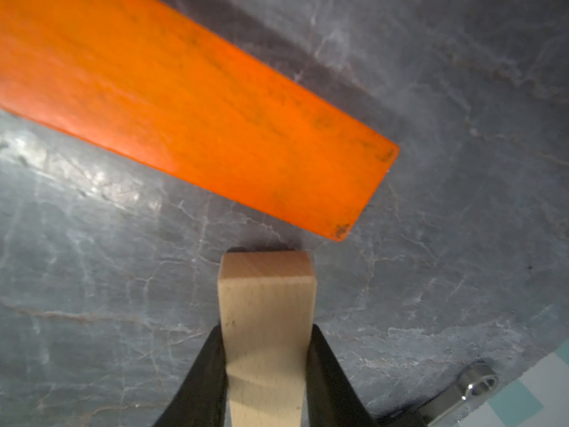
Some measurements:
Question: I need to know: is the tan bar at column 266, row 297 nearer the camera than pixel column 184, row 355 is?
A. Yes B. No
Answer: A

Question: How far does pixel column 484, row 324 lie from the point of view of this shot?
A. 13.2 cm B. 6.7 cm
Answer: A

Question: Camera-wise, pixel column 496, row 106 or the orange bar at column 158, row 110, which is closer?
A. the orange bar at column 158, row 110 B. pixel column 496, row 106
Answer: A

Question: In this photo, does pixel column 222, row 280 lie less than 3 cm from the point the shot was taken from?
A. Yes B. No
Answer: B

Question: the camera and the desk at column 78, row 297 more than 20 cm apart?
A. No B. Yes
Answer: A

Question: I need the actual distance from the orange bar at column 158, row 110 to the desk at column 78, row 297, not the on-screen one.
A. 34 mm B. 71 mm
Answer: B

